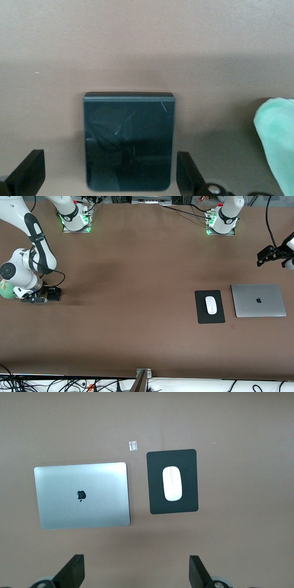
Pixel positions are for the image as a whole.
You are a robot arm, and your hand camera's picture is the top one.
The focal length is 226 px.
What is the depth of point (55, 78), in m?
0.19
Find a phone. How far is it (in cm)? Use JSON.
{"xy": [129, 140], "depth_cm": 17.7}
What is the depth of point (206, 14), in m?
0.18
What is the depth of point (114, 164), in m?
0.18
